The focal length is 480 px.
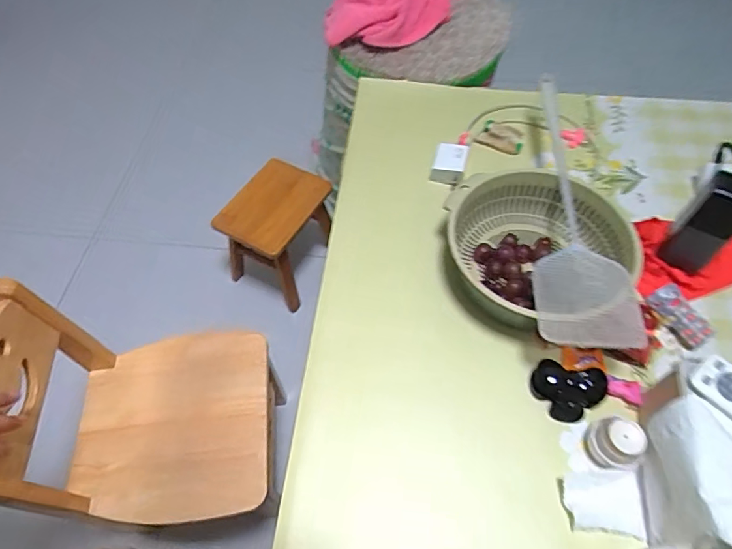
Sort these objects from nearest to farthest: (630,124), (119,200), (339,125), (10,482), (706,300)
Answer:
1. (10,482)
2. (706,300)
3. (630,124)
4. (339,125)
5. (119,200)

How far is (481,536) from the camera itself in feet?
1.676

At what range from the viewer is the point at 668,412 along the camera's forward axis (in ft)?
1.514

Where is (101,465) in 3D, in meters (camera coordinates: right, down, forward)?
(-0.394, 0.284, 0.718)

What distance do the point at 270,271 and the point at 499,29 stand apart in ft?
2.286

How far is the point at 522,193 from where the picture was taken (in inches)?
26.91

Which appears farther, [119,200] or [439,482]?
[119,200]

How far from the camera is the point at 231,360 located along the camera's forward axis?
0.791 m

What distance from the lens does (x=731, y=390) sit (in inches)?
18.03

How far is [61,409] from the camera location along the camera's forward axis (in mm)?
886

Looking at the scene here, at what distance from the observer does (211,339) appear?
2.649 feet

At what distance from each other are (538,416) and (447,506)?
0.474ft

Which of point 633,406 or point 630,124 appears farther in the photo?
point 630,124

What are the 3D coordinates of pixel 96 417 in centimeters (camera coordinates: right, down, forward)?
(-41.9, 22.3, 75.0)

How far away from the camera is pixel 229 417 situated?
752mm

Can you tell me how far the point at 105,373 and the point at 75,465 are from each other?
141 millimetres

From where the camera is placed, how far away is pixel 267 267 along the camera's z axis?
3.662 feet

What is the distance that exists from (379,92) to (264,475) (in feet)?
2.162

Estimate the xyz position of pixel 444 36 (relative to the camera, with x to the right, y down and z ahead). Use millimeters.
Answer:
(149, -451, 913)

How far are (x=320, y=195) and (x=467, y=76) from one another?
0.378 meters

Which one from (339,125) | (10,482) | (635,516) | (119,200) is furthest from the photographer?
(119,200)

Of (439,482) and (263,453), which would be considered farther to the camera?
(263,453)

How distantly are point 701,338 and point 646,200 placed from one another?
0.769ft
